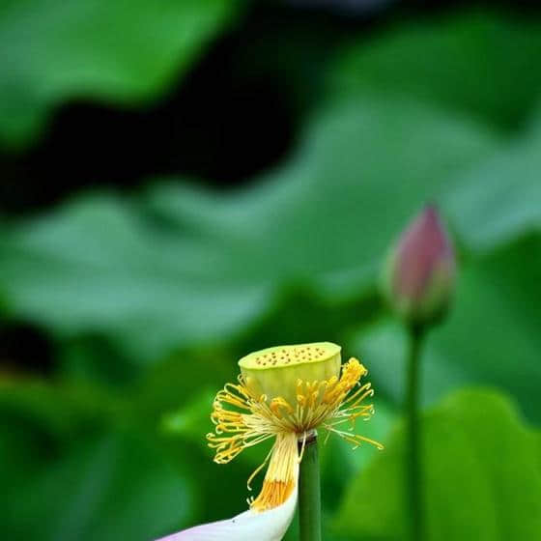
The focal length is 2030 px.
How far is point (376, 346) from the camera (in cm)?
153.5
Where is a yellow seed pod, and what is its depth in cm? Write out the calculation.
Location: (289, 368)
Edges: (242, 379), (340, 356)
Apparent size = sqrt((340 - 242)**2 + (379 - 356)**2) = 101 px
True size ~ 4.0 cm
Depth = focal length * true size / apparent size = 2030 * 4.0 / 101 = 80.4 cm
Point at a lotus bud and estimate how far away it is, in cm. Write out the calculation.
Location: (421, 270)
Edges: (415, 327), (428, 206)
Apparent size = sqrt((428 - 415)**2 + (327 - 206)**2) = 122 px
True size ~ 6.8 cm
Depth = focal length * true size / apparent size = 2030 * 6.8 / 122 = 113.1 cm
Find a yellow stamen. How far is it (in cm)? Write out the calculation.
Location: (289, 425)
Edges: (215, 452), (372, 392)
Apparent size = sqrt((372 - 215)**2 + (452 - 392)**2) = 168 px
True size ~ 6.7 cm
Depth = focal length * true size / apparent size = 2030 * 6.7 / 168 = 81.0 cm
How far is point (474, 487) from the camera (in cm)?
118.8
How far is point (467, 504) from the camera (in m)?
1.18
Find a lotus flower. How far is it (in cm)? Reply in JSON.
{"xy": [253, 533], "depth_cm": 75.4}
